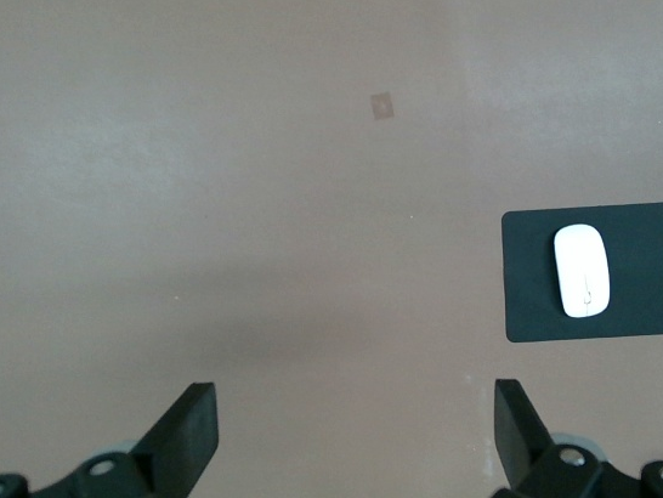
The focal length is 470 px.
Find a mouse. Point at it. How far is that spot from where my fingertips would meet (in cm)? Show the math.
Where the fingertips would meet: pixel (357, 389), depth ≈ 16.4 cm
Mouse: pixel (579, 248), depth ≈ 55.5 cm
Forward = object depth - fingertip depth = 55.5 - 16.4 = 39.1 cm
Right of the fingertips ≈ 23.8 cm
Down from the fingertips ≈ -1.9 cm
Straight-line distance = √(forward² + right² + down²) = √(39.1² + 23.8² + (-1.9)²) = 45.8 cm
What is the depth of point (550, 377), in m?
0.58
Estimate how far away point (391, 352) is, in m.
0.58
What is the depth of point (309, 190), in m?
0.57
